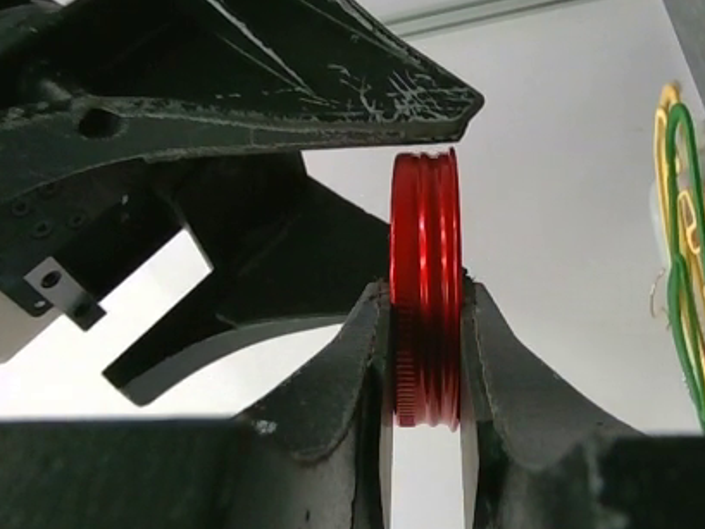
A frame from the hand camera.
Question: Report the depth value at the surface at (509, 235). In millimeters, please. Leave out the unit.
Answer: 772

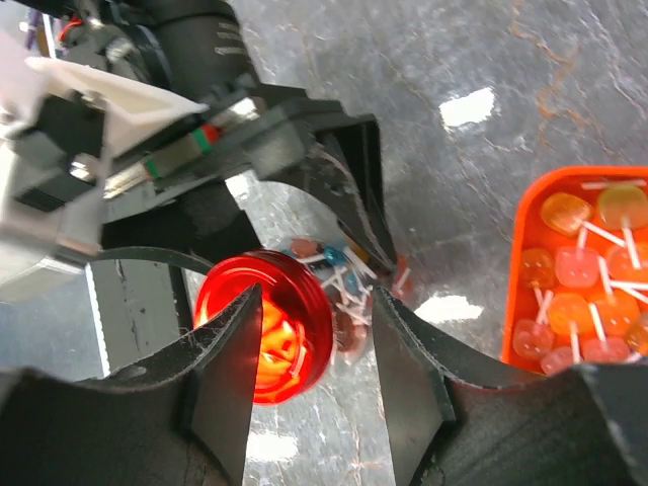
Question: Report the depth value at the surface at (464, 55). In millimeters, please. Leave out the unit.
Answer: 234

